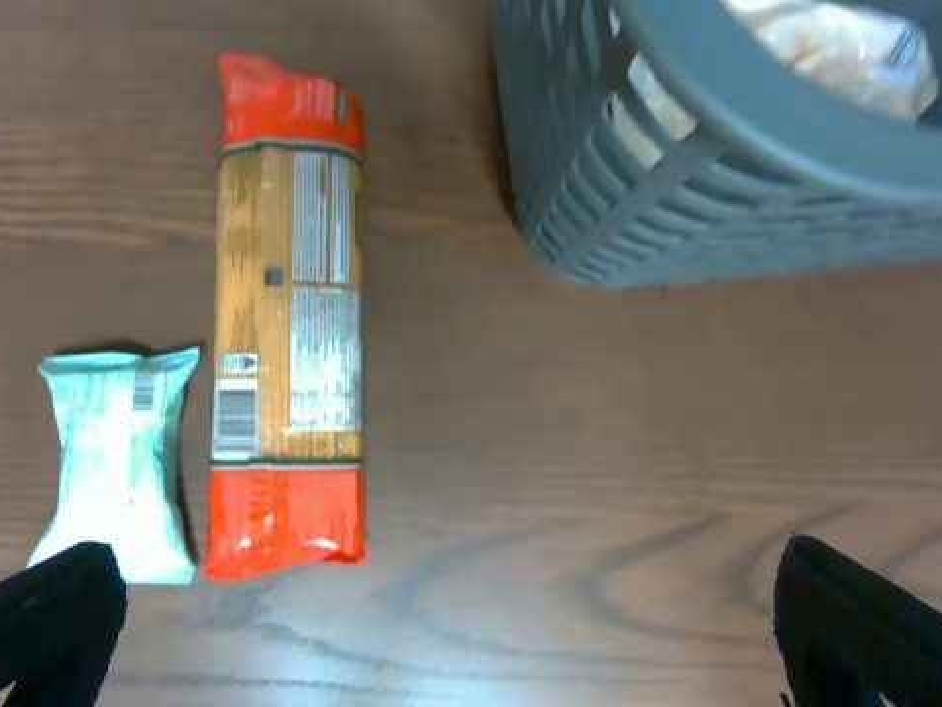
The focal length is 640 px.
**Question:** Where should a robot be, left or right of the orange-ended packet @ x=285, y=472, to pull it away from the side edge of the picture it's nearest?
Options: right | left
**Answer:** right

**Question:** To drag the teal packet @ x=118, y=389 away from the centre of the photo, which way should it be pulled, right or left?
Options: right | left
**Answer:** left

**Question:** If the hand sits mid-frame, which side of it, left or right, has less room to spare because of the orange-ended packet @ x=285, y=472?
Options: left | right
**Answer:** left

